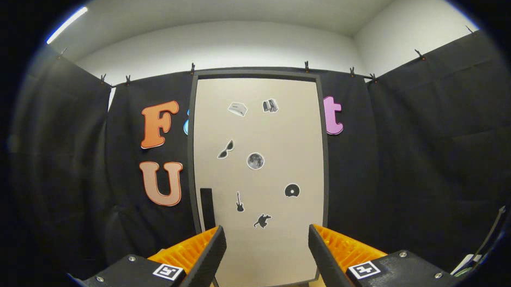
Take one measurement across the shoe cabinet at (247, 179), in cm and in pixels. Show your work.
Actual span ~ 34.2 cm
Endpoints: (191, 181), (327, 178)
Span in the image = sqrt((327 - 191)**2 + (181 - 178)**2) = 136 px
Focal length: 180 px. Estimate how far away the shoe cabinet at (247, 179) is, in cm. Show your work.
Distance = focal length * actual span / span in the image = 180 * 34.2 / 136 = 45.3 cm
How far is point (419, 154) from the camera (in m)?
0.723
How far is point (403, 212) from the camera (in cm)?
78.4
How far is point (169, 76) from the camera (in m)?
0.975
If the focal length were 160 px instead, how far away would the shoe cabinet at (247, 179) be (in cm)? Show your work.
Distance = focal length * actual span / span in the image = 160 * 34.2 / 136 = 40.2 cm
